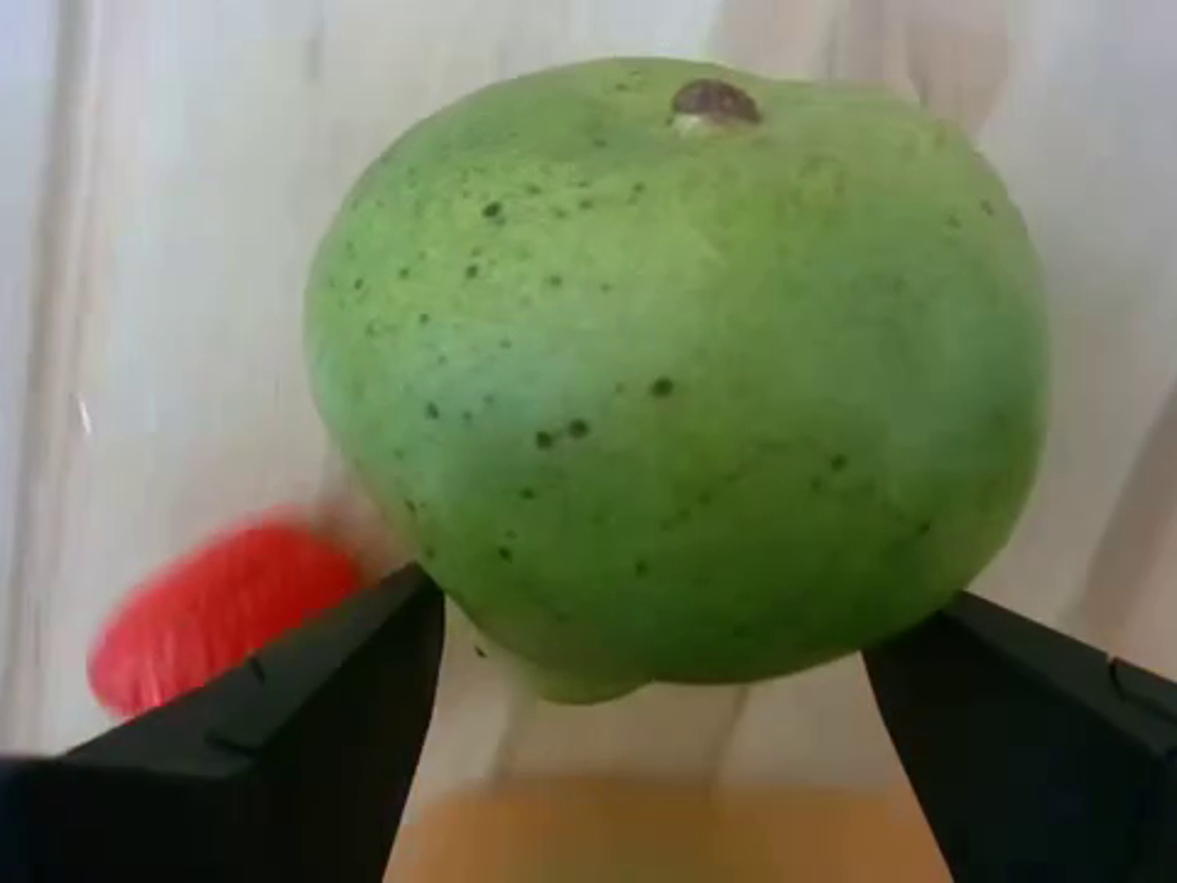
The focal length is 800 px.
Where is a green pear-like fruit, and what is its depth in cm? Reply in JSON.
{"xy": [678, 369], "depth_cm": 6.2}
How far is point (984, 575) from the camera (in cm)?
13.5
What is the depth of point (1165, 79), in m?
0.114
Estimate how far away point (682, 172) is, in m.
0.065
